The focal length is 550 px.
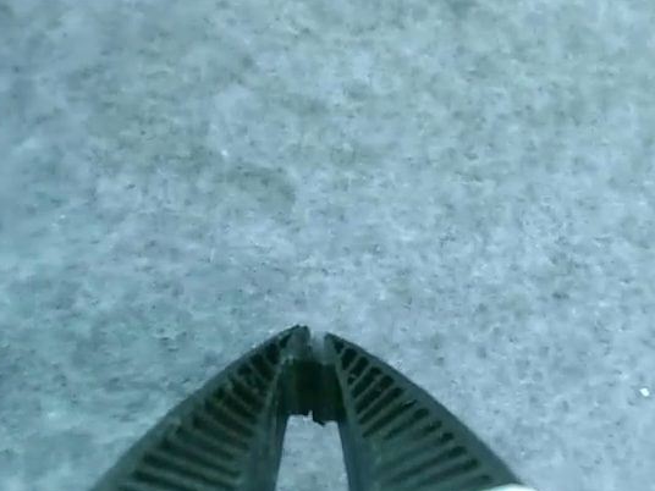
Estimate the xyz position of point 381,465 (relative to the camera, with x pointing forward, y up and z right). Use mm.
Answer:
(86, -34, 8)

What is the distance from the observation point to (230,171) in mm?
149

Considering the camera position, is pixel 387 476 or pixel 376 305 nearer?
pixel 387 476

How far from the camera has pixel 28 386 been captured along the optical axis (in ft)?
0.45

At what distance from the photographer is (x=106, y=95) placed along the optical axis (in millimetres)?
151

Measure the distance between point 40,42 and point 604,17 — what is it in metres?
0.16

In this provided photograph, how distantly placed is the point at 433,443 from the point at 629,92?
128 millimetres

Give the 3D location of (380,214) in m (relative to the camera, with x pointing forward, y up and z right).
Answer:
(0.149, 0.008, 0.014)

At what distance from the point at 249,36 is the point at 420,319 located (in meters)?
0.09

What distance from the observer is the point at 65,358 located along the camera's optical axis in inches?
5.45

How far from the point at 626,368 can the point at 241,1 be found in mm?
147

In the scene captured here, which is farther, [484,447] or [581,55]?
[581,55]

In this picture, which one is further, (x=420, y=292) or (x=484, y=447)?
(x=420, y=292)

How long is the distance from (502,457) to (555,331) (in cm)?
3.5

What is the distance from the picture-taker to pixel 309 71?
0.509ft

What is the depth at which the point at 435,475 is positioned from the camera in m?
0.08

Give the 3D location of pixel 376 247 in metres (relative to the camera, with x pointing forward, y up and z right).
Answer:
(0.147, 0.000, 0.013)

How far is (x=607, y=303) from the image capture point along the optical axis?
5.78 inches

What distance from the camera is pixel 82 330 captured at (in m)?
0.14

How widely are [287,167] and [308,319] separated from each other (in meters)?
0.04

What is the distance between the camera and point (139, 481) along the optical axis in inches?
3.24
